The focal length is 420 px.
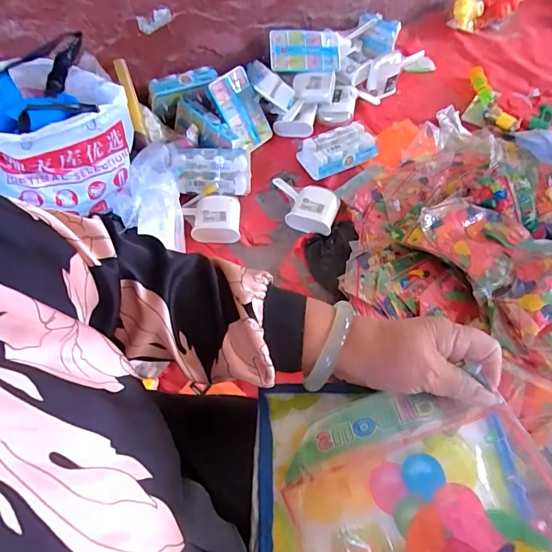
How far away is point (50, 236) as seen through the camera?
0.261m

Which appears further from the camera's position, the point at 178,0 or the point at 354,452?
the point at 178,0

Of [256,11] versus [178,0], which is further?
[256,11]

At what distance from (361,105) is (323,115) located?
4.72 inches

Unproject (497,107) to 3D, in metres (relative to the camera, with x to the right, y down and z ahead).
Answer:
(0.588, -0.448, 1.125)

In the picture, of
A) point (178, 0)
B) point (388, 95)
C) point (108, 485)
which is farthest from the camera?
point (388, 95)

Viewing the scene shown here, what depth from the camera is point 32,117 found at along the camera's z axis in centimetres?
65.1

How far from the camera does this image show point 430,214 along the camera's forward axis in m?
0.874

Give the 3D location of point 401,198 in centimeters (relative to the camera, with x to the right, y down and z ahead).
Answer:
(29.3, -18.2, 98.9)

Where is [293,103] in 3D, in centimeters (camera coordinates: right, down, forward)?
(4.4, -43.5, 107.1)

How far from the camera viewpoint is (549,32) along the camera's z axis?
54.33 inches

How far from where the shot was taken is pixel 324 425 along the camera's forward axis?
0.319 m

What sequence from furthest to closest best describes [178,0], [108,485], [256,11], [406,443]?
[256,11] > [178,0] > [406,443] > [108,485]

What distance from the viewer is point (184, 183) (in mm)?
980

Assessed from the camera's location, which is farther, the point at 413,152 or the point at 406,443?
the point at 413,152

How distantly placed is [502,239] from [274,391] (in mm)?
705

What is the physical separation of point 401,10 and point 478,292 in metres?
1.002

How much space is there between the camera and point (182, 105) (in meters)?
1.056

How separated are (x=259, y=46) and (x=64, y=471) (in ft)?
3.846

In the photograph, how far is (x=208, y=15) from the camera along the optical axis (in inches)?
39.37

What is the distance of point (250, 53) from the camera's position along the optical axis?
1.133 meters

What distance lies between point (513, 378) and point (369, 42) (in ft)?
3.182

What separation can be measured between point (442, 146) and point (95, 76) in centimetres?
82.5
